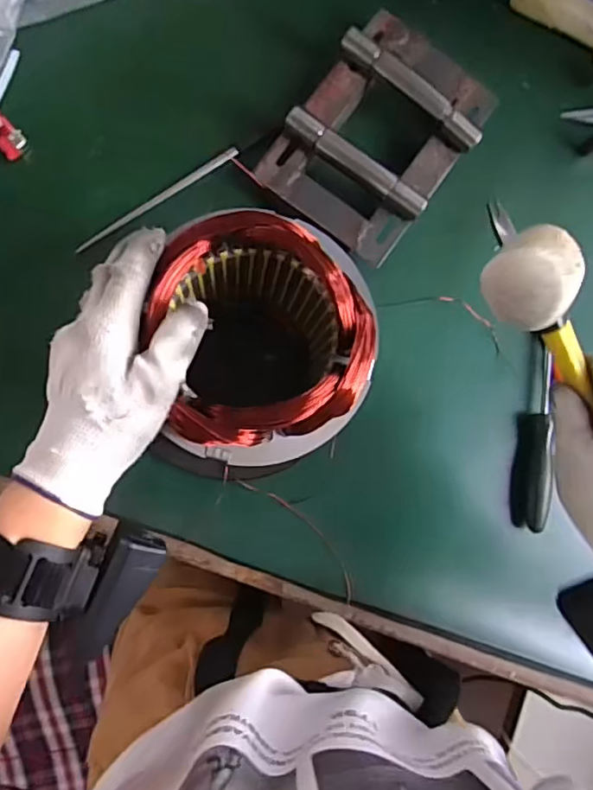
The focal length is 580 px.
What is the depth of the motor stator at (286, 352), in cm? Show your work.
Endpoints: (254, 208), (256, 476)
Physical span: about 18.9 cm
Span in the image = sqrt((256 - 254)^2 + (476 - 208)^2) = 268 px
Distance = focal length * physical span / span in the image = 580 * 18.9 / 268 = 40.9 cm
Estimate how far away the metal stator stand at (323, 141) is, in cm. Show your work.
Endpoints: (439, 50), (313, 222)
Physical span: about 18.7 cm
Span in the image = sqrt((439 - 313)^2 + (222 - 50)^2) = 213 px
Distance = focal length * physical span / span in the image = 580 * 18.7 / 213 = 50.9 cm
